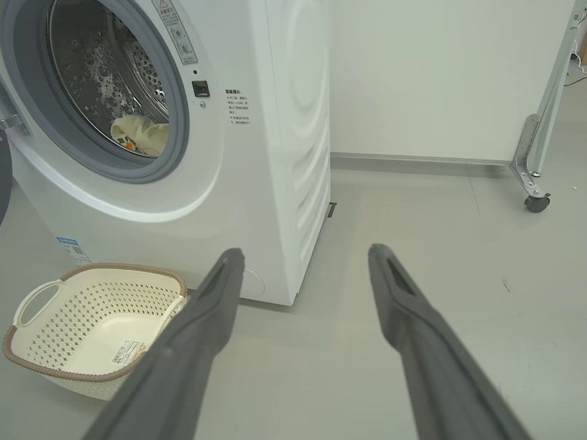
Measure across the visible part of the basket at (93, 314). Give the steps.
Physical size ≈ 23.8 cm
Edges: (45, 376), (133, 265)
Size in pixels = sqrt((133 - 45)^2 + (376 - 265)^2) = 142 px
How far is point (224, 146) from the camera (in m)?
0.471
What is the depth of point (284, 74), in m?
0.473
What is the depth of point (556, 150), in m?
1.254
